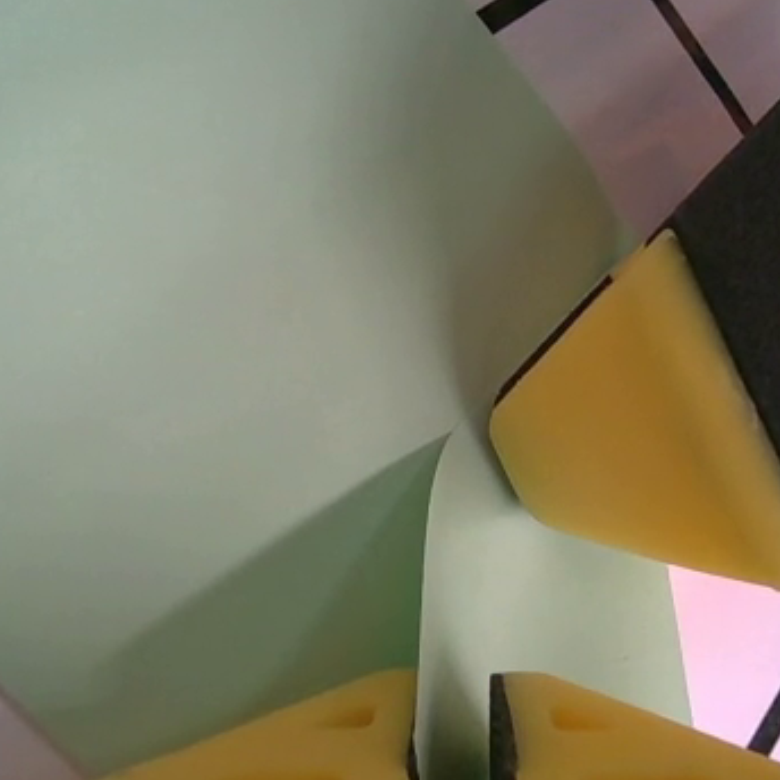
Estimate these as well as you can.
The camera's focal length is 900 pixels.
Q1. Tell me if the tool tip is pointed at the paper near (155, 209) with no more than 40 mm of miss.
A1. no

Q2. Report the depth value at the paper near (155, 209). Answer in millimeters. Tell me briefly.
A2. Looks like 96 mm.

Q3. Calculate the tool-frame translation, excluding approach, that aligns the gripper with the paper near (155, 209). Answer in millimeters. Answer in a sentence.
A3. You'd move 33 mm to the left and 46 mm up.

